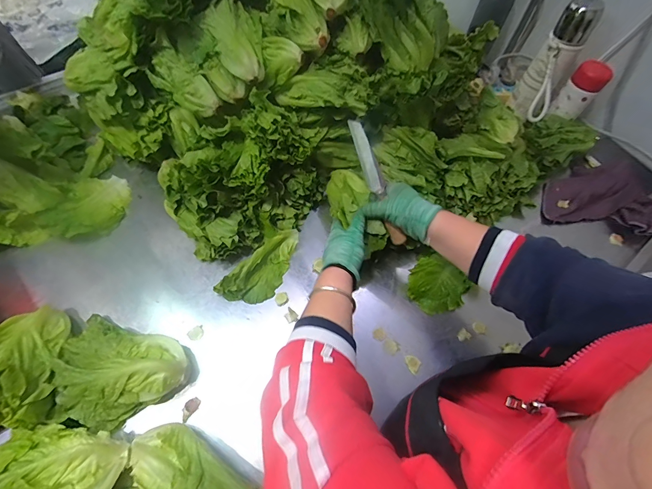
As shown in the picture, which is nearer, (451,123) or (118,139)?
(118,139)

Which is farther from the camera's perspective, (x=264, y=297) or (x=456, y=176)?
(x=456, y=176)

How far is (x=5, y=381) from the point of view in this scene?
0.370 meters

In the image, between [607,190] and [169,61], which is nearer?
[169,61]

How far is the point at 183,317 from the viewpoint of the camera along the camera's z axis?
0.529 m

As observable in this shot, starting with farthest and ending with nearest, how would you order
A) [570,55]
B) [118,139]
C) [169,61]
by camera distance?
[570,55] > [118,139] > [169,61]

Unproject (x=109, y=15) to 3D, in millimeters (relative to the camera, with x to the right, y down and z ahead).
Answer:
(-337, -358, 509)

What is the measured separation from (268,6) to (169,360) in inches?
23.99

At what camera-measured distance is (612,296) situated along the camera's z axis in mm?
307

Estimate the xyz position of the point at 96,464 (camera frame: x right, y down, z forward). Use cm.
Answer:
(-26.5, 25.4, 37.7)

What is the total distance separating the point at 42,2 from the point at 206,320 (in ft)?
4.713

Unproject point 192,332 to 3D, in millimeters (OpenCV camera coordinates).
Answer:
(-208, 137, 508)

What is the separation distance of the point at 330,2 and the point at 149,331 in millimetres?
610

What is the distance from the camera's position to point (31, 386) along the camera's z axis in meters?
0.397

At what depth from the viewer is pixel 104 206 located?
59.3cm

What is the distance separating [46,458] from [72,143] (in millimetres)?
538

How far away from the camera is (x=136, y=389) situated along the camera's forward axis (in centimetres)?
42.3

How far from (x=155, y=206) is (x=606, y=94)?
97.2 centimetres

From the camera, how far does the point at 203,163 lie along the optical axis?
482 mm

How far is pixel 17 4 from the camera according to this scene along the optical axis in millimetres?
1182

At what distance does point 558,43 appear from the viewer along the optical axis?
658mm

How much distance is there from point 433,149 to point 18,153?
0.716 metres

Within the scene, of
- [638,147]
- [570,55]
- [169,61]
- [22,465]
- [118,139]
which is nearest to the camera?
[22,465]
